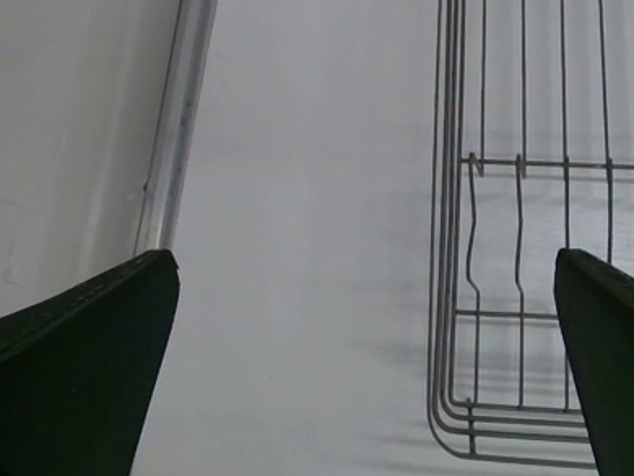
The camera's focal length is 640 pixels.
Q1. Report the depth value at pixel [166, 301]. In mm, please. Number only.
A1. 152

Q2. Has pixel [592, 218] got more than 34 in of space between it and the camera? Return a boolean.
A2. False

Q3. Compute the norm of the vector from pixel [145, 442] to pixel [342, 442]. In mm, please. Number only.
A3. 137

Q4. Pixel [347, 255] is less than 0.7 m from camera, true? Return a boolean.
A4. True

